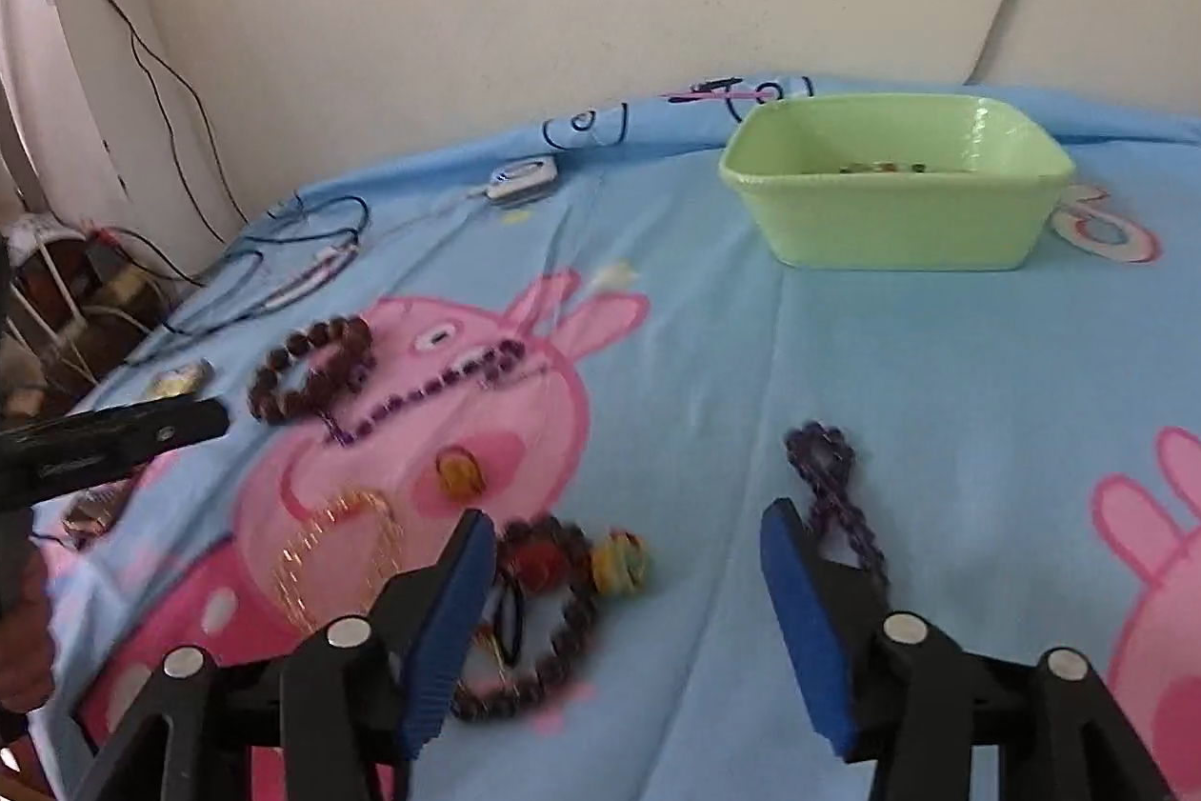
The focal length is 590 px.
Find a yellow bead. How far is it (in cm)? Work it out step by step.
Pixel: (620, 559)
Opposite edges: (611, 531), (629, 597)
Size in the image = sqrt((629 - 611)**2 + (597 - 531)**2) = 68 px
True size ~ 2.0 cm
Distance from the camera = focal length * true size / size in the image = 590 * 2.0 / 68 = 17.4 cm
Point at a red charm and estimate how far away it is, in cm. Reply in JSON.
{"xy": [540, 563], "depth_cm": 16.8}
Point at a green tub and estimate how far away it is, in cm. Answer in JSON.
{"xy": [896, 188], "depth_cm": 21.8}
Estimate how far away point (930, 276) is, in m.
0.246
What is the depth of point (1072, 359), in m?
0.181
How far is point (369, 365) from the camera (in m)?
0.309
